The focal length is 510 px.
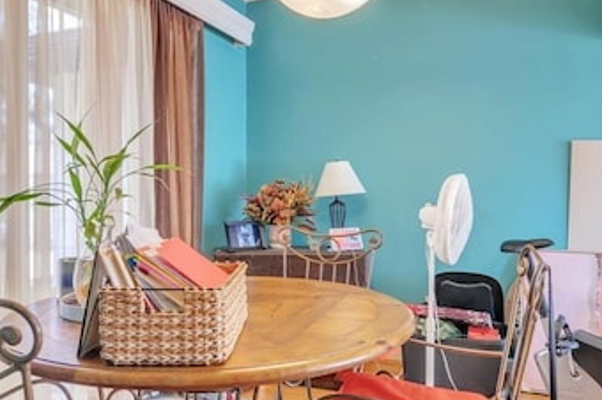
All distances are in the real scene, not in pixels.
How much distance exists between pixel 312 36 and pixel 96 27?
1754 mm

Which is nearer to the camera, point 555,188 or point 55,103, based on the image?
point 55,103

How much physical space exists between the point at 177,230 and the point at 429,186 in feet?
5.74

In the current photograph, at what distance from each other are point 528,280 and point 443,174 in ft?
7.89

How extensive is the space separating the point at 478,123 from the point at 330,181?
110 centimetres

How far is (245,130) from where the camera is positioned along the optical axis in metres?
4.05

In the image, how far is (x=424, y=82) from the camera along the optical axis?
362 cm

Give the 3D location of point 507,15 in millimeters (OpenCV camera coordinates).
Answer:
(1394, -1252, 3440)

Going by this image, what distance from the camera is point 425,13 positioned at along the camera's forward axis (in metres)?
3.60

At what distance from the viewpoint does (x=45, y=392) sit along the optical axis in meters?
2.36

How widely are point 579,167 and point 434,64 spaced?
1.16 m

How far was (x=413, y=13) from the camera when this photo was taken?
11.9 ft

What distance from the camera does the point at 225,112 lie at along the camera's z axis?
381 centimetres

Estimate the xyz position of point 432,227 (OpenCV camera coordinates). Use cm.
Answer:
(51, 10, 199)

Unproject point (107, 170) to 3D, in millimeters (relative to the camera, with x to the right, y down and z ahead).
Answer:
(-475, -72, 1250)

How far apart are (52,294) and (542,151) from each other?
9.91ft

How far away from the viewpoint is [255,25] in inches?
159

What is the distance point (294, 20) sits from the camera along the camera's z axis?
12.8 ft

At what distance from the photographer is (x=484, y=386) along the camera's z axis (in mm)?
2615

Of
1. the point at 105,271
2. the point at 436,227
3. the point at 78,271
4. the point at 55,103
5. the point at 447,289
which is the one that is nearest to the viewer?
the point at 105,271

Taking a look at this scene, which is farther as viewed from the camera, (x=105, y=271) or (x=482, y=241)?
(x=482, y=241)

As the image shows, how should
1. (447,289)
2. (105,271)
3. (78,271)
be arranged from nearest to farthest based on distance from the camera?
(105,271) → (78,271) → (447,289)

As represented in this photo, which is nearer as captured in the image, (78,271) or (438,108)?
(78,271)
